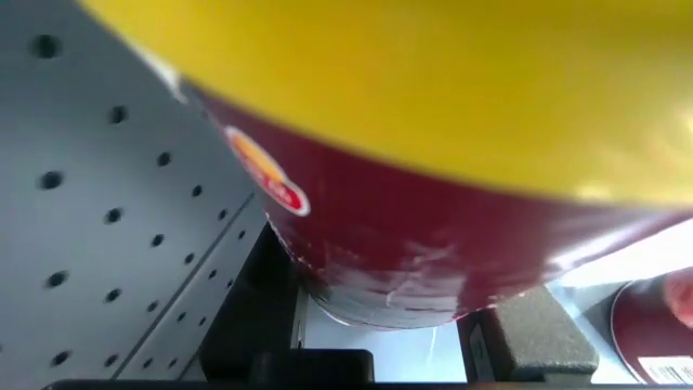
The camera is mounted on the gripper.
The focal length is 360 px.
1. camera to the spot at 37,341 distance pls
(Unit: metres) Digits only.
0.116
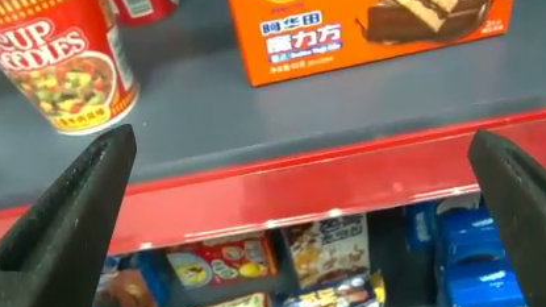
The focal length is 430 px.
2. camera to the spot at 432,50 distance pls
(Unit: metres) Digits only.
0.298
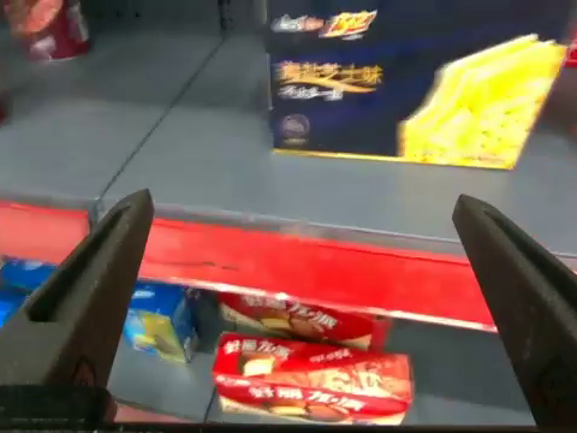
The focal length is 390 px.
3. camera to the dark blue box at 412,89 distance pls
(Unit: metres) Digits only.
0.235
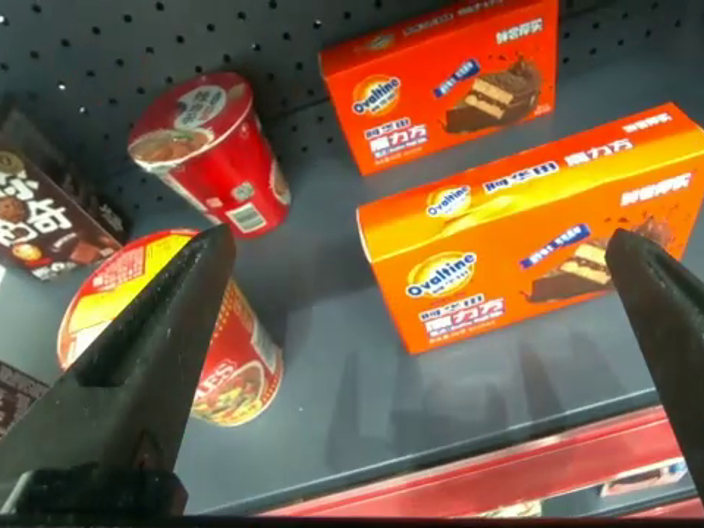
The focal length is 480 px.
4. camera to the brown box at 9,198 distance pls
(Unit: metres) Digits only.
0.393
